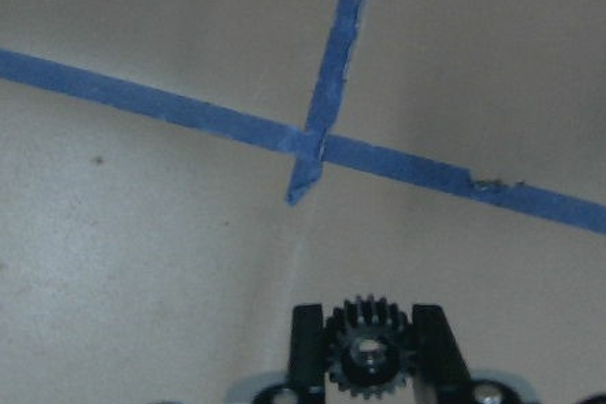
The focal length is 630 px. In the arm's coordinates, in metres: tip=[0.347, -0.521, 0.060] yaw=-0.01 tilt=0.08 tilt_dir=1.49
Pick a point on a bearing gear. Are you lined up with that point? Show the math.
Bearing gear: at (370, 355)
Spot straight below the gripper: (368, 350)
Gap right in the image ≈ 0.000 m
Gap up in the image ≈ 0.002 m
Image right, in the arm's axes = (cos(yaw), sin(yaw)) = (cos(-0.01), sin(-0.01)) = (1.000, -0.010)
Image up, in the arm's axes = (-sin(yaw), cos(yaw)) = (0.010, 1.000)
Move = gap right · image right + gap up · image up = 0.000 · (1.000, -0.010) + 0.002 · (0.010, 1.000) = (0.000, 0.002) m
Goal = tip + move = (0.347, -0.521) + (0.000, 0.002) = (0.347, -0.519) m
Distance to move = √(0.000² + 0.002²) = 0.002 m
Lined up (within 0.02 m)? 0.002 < 0.02, so yes
